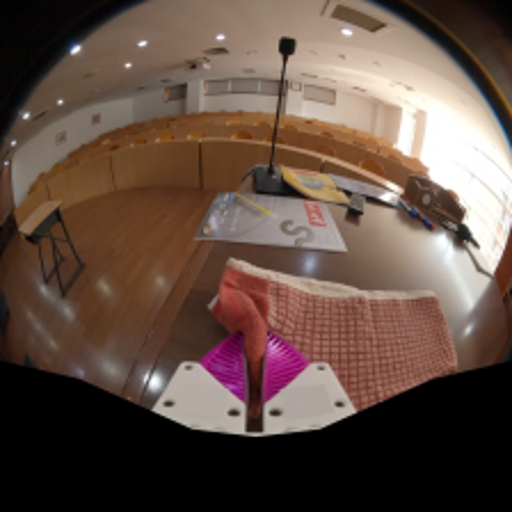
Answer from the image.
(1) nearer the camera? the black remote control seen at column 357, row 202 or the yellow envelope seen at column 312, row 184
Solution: The black remote control.
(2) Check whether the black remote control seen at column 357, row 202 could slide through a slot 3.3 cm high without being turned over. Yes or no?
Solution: Yes.
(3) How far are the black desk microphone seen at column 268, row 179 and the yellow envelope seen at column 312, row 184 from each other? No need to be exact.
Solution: 16 cm.
